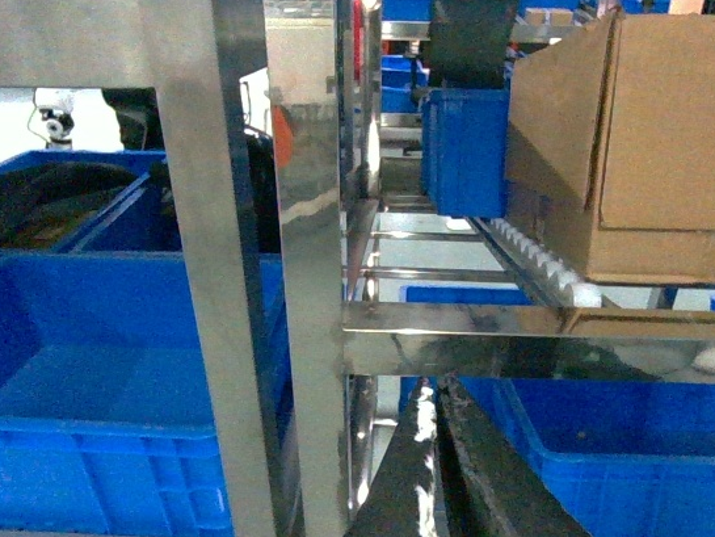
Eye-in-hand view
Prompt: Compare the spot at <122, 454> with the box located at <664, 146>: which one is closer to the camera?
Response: The box located at <664, 146>

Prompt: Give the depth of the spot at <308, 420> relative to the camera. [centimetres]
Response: About 39.1 centimetres

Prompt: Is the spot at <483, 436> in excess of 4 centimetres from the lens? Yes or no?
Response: Yes

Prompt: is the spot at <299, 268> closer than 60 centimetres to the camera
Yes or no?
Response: Yes

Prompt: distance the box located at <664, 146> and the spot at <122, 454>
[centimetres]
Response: About 51.5 centimetres

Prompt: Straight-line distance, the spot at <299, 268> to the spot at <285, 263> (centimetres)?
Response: About 1.0 centimetres

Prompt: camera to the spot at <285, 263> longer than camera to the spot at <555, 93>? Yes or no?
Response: No

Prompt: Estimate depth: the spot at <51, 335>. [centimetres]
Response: About 81.7 centimetres

